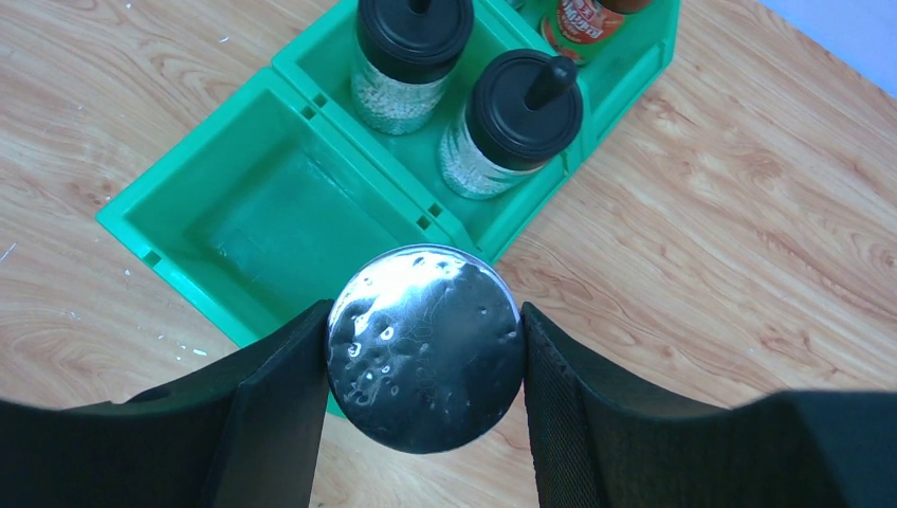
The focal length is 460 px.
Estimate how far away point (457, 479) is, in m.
0.331
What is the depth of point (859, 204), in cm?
42.5
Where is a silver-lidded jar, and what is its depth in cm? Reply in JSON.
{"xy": [424, 332], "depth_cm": 12.4}
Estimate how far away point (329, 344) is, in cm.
12.1
